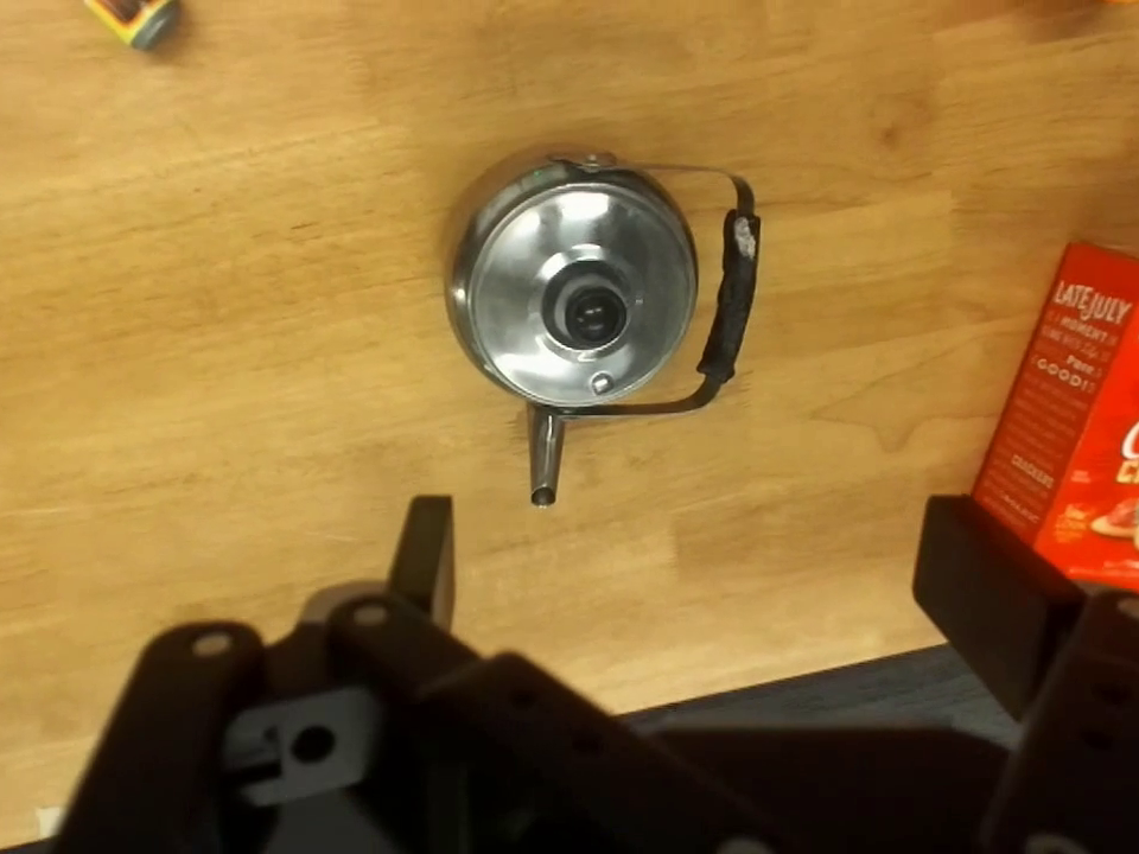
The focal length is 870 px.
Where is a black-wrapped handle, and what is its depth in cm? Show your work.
Pixel: (742, 223)
Opposite edges: (716, 383), (747, 212)
Size in pixels = √((747 − 716)² + (383 − 212)²) = 174 px
Actual size ≈ 7.7 cm
Distance = focal length × actual size ÷ size in pixels = 870 × 7.7 ÷ 174 = 38.5 cm
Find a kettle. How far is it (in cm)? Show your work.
Pixel: (573, 253)
Opposite edges: (471, 359), (760, 227)
Size in pixels = √((760 − 471)² + (359 − 227)²) = 318 px
Actual size ≈ 13.6 cm
Distance = focal length × actual size ÷ size in pixels = 870 × 13.6 ÷ 318 = 37.2 cm
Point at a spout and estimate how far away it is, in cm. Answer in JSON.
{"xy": [547, 425], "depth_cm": 41.9}
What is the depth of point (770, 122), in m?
0.417
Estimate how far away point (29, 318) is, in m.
0.409
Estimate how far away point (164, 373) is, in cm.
42.8
